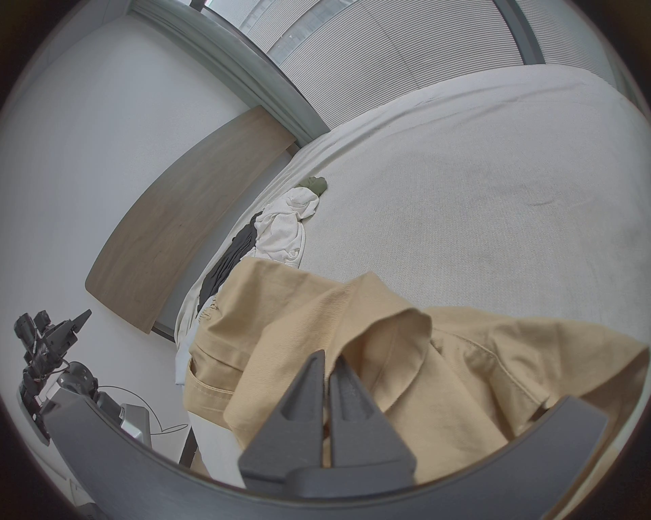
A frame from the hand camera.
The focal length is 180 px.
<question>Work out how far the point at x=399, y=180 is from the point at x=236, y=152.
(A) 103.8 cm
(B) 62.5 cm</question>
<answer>A</answer>
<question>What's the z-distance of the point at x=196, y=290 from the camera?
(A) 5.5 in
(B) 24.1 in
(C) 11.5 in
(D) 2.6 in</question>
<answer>B</answer>
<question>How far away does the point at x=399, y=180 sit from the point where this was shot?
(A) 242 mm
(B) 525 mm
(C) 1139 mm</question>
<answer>A</answer>
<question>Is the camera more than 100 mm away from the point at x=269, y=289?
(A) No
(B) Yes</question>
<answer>B</answer>
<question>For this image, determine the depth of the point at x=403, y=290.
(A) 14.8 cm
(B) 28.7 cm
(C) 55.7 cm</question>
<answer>A</answer>
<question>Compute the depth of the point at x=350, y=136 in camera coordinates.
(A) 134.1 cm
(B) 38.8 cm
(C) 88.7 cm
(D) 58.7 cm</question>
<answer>D</answer>
